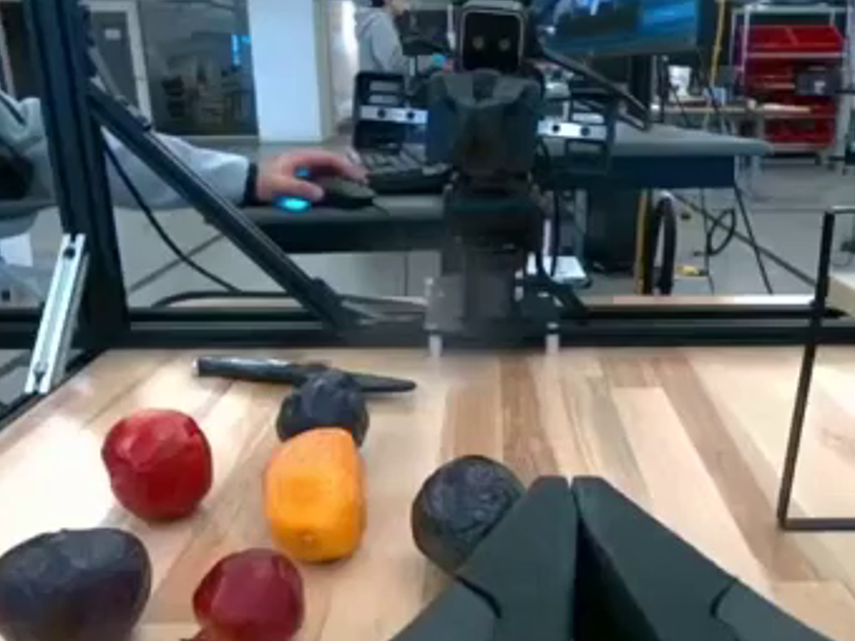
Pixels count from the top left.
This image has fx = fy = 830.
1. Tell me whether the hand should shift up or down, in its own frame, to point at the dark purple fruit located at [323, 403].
down
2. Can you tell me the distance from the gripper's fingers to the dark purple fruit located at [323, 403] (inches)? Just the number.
17.0
